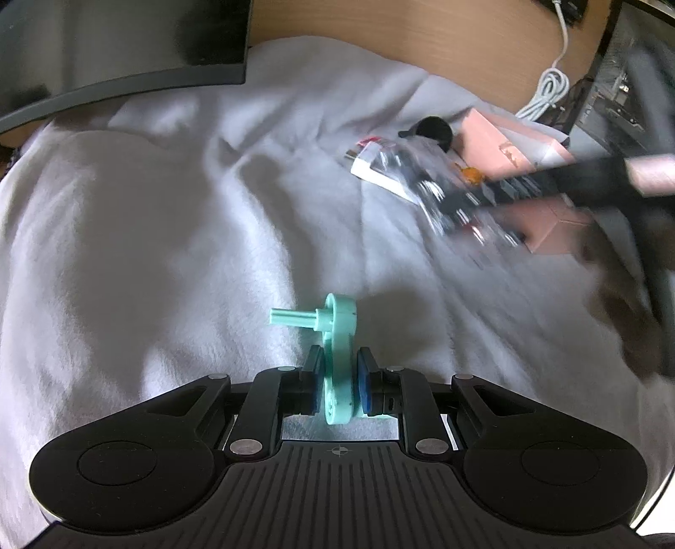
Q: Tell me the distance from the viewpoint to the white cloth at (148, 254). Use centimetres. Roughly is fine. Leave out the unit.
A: 17
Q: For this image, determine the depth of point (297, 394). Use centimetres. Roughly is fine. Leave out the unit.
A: 10
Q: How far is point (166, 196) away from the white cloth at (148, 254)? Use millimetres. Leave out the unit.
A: 58
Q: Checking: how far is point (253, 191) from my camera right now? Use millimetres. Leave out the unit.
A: 225
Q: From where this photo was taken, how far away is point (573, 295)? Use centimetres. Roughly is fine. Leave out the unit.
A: 26
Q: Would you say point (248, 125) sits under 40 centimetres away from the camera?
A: yep
